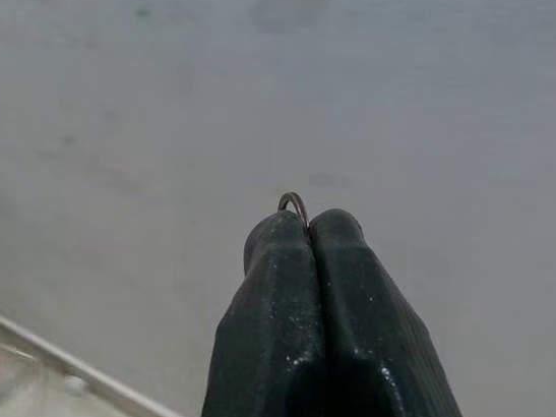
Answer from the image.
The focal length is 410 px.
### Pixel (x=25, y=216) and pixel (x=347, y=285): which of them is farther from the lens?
It's pixel (x=25, y=216).

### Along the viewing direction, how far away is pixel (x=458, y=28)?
Estimated at 0.334 metres.

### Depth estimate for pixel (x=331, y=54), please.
Its depth is about 0.388 metres.

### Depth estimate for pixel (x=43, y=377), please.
Estimated at 0.980 metres.

